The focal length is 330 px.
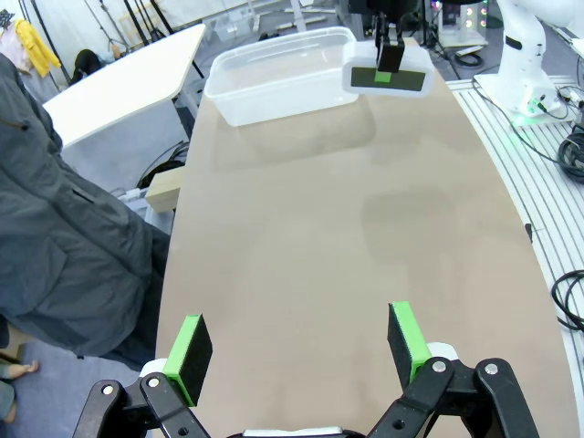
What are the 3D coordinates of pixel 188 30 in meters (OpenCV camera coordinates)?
(-0.466, -0.853, 1.234)

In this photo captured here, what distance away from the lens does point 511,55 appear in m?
0.622

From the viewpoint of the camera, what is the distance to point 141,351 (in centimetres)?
64.6

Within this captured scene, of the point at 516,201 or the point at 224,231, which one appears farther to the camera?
the point at 516,201

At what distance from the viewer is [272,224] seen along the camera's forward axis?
547 mm

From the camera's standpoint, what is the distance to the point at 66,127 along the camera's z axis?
40.55 inches

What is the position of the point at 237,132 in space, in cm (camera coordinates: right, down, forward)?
(-12.4, -20.1, 70.1)

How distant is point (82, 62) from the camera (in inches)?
118.91

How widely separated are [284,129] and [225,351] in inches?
17.69

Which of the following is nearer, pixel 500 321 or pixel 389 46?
pixel 389 46

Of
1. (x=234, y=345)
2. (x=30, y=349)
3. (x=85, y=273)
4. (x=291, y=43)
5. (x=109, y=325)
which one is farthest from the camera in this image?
(x=30, y=349)

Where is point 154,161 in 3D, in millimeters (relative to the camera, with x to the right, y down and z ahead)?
(-1027, -468, 2265)

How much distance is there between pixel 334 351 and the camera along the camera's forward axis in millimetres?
414

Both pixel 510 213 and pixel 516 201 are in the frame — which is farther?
pixel 516 201

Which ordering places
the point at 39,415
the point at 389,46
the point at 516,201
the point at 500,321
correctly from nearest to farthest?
the point at 389,46 < the point at 500,321 < the point at 516,201 < the point at 39,415

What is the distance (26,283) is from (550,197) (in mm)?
1026

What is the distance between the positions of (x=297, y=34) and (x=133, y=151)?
2147mm

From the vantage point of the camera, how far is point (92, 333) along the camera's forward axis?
517 millimetres

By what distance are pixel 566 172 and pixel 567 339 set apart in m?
0.409

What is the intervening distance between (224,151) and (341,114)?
25.8cm

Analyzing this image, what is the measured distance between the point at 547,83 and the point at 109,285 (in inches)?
44.85

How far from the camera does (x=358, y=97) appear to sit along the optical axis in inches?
26.73

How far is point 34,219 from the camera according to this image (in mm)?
407
